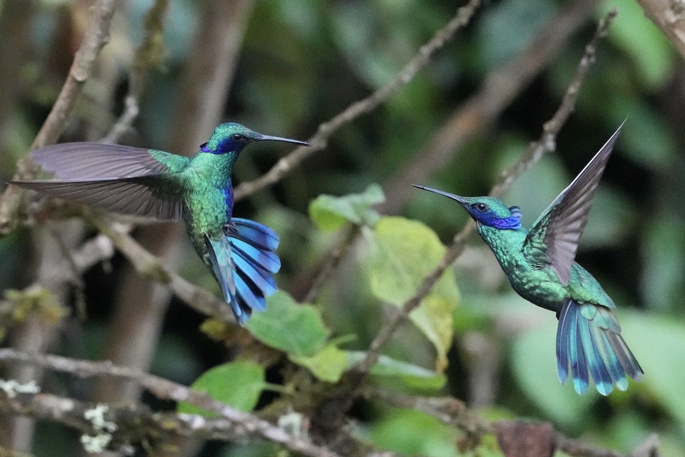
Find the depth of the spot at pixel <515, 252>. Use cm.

50.9 cm

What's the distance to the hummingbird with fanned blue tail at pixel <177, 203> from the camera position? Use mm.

556 mm

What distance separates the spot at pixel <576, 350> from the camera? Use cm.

48.7 cm

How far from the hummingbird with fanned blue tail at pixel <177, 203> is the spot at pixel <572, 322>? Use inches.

7.4 in

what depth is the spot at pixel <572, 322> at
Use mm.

502 mm

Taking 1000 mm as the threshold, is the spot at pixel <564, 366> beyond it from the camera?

no

